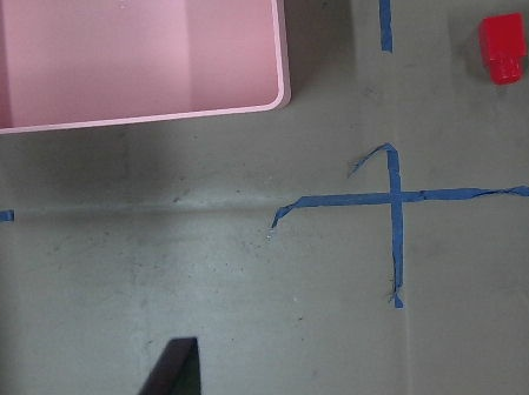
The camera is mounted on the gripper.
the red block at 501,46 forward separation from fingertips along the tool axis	0.315 m
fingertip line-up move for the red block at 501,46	right by 0.137 m / up by 0.111 m
